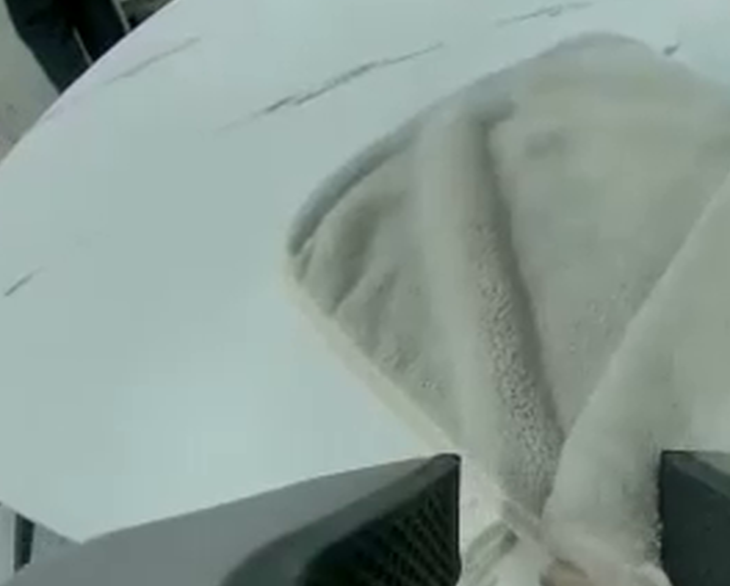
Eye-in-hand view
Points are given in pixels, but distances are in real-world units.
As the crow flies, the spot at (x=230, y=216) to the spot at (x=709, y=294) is 21.6 centimeters.
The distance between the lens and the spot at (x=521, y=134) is 20.5 centimeters.
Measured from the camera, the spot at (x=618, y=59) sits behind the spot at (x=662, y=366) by 12.7 centimeters.
